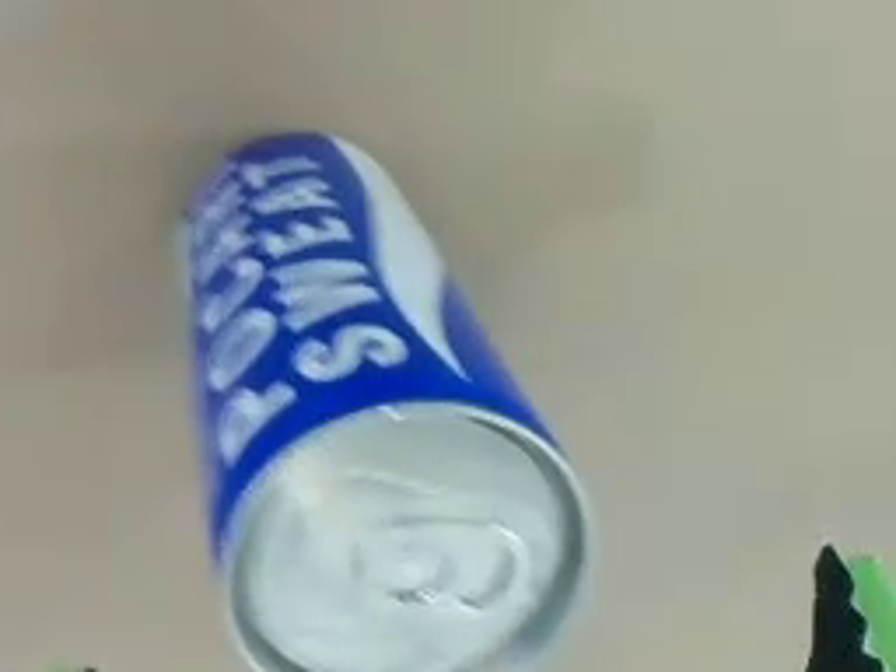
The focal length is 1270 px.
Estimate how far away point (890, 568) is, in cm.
37.9
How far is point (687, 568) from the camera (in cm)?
35.4
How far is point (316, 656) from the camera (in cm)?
16.9
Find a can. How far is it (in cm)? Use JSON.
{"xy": [369, 442], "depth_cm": 16.0}
